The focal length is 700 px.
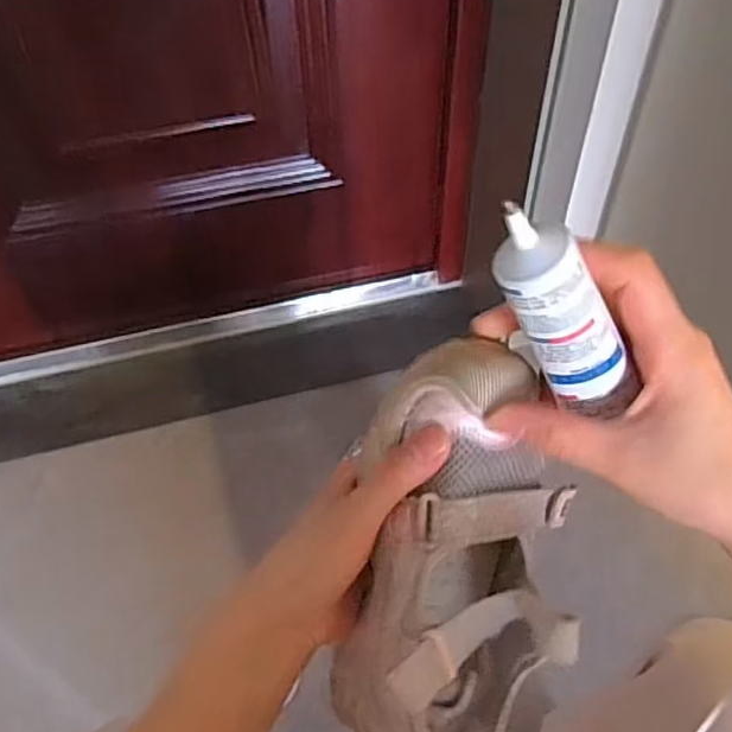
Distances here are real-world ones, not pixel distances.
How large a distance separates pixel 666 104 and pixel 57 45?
31.81 inches

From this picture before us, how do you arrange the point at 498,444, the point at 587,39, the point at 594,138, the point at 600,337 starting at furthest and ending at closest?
the point at 594,138 → the point at 587,39 → the point at 498,444 → the point at 600,337

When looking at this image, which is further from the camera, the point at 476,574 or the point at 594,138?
the point at 594,138

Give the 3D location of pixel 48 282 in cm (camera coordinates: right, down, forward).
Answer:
(-51.9, -12.1, 121.2)

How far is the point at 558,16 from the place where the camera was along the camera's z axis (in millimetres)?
930

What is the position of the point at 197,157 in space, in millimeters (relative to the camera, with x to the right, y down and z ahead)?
(-258, -308, 1170)

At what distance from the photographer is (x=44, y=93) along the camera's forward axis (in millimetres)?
1041

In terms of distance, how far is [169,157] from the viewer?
1.160 m

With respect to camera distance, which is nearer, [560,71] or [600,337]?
[600,337]

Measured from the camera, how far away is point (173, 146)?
3.758 feet

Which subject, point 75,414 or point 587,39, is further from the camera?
point 75,414

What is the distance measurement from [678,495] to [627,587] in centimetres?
68.8

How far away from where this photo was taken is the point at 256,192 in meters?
1.249

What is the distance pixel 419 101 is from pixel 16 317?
0.752 meters

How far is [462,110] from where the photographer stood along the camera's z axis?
1.187 metres

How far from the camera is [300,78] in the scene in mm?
1110

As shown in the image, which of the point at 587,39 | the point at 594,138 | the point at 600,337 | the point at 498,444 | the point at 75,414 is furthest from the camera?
the point at 75,414

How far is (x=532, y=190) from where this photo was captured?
42.64 inches

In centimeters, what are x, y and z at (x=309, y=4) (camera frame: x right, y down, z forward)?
(-7.3, -47.3, 104.7)

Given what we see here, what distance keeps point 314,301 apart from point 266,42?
0.556 meters

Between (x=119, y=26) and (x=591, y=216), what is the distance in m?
0.731

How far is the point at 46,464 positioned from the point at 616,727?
0.933 metres

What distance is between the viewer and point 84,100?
1068 millimetres
